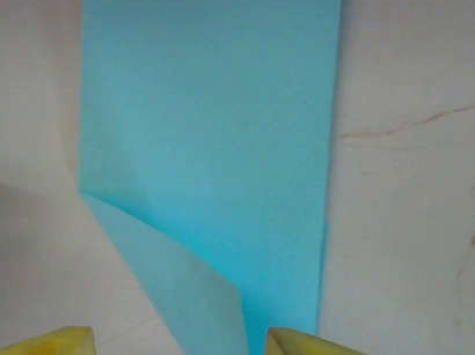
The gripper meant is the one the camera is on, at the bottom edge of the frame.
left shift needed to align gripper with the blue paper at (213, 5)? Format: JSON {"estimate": false}
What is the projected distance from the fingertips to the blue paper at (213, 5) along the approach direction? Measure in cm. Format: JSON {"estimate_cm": 9.6}
